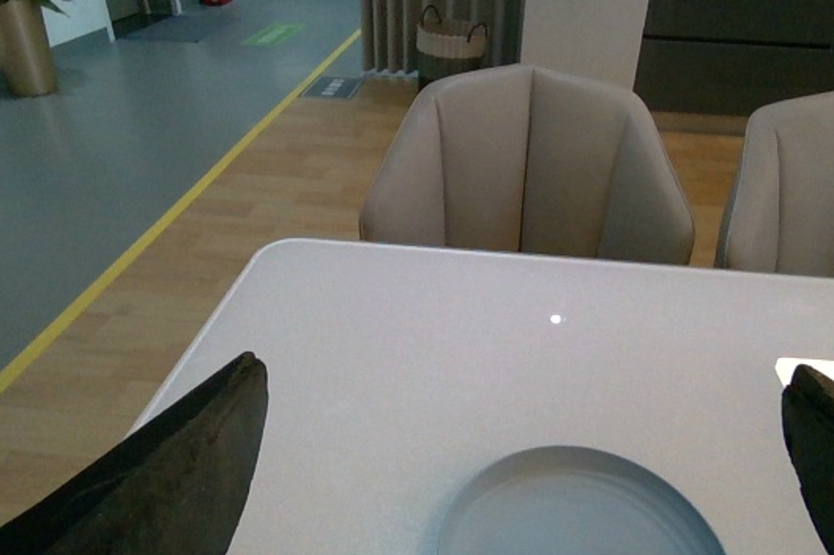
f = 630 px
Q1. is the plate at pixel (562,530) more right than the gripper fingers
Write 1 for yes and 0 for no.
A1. 1

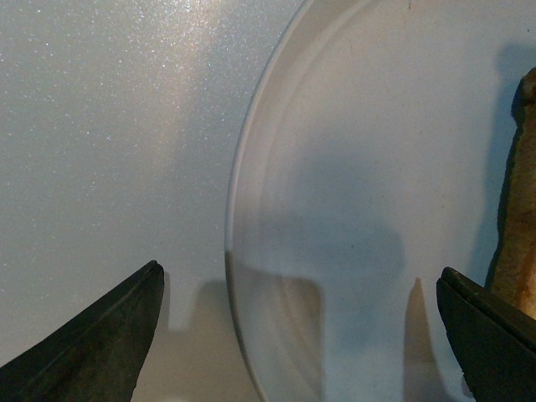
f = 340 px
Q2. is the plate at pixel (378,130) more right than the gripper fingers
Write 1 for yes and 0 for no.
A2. 1

